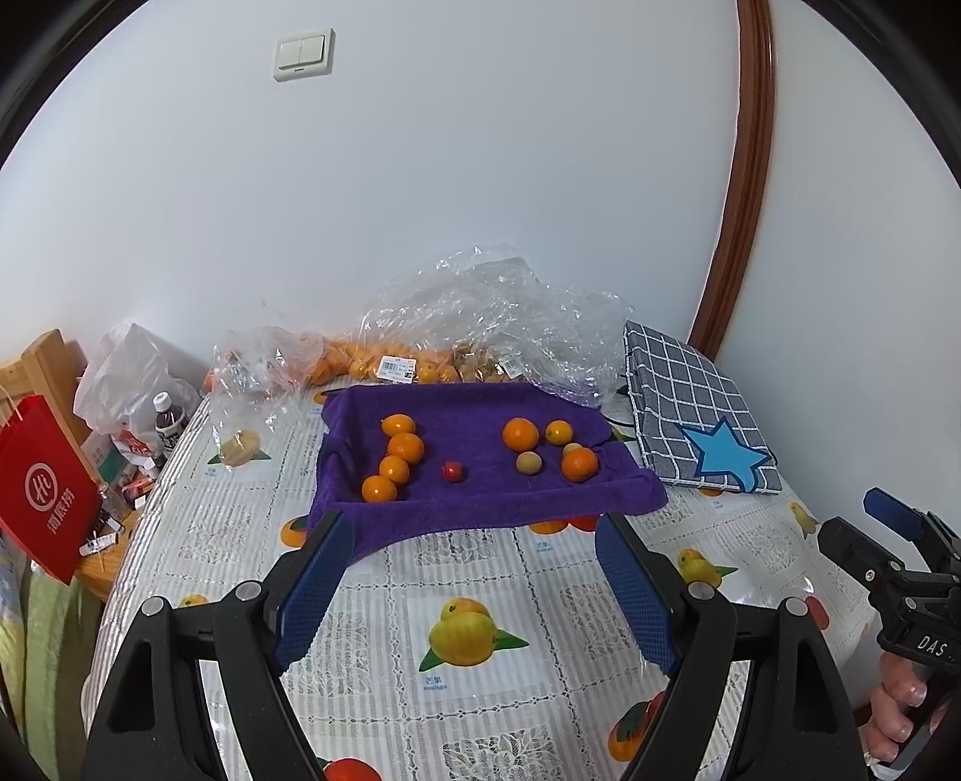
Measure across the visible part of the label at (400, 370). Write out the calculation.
Physical size ≈ 6.1 cm
Edge pixels: (377, 368), (416, 372)
Size in the image = sqrt((416 - 377)^2 + (372 - 368)^2) = 39 px
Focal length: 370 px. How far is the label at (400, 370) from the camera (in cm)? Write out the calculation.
Depth = focal length * physical size / size in the image = 370 * 6.1 / 39 = 57.9 cm
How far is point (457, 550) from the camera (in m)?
0.330
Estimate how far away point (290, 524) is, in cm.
32.3
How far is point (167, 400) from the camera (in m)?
0.420
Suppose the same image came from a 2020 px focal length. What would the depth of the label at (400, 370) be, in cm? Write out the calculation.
Depth = focal length * physical size / size in the image = 2020 * 6.1 / 39 = 315.9 cm
